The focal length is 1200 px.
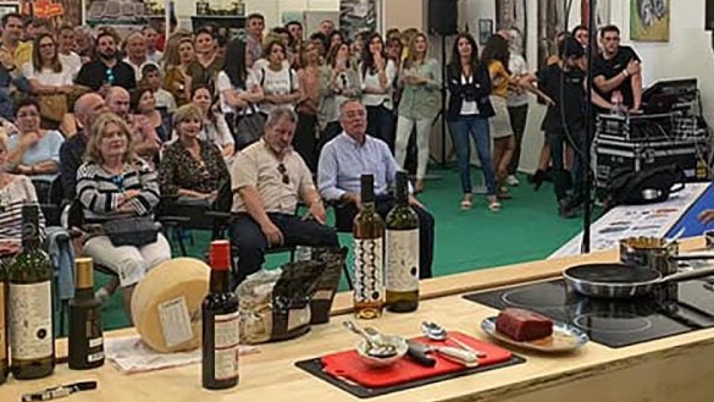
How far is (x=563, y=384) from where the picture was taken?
6.61 ft

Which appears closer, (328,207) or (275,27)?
(328,207)

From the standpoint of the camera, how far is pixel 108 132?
5673 mm

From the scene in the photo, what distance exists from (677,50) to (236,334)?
9001 millimetres

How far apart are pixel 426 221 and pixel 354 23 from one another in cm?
663

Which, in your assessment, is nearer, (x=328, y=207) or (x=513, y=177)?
(x=328, y=207)

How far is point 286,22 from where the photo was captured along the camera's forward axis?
12363 mm

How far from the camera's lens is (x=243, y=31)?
35.4ft

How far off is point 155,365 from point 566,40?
8.19 m

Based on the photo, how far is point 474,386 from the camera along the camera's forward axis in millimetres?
1955

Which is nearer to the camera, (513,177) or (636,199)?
(636,199)

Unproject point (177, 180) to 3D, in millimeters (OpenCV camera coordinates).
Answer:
(-962, -111, 6661)

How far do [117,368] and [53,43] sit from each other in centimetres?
699

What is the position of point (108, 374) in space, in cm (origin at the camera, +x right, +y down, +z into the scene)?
(-41, 29, 207)

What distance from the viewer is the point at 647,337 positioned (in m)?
2.22

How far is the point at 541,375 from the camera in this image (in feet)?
6.57

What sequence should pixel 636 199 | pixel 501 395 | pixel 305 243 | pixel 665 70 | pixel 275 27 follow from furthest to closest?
pixel 275 27 > pixel 665 70 > pixel 636 199 > pixel 305 243 > pixel 501 395

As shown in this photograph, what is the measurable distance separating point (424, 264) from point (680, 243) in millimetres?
2375

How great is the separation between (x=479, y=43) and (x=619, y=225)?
5.05m

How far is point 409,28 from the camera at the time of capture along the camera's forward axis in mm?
12576

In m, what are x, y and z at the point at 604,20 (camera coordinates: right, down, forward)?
(2.32, -1.70, 11.17)

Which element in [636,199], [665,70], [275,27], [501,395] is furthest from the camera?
[275,27]

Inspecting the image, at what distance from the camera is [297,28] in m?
10.9
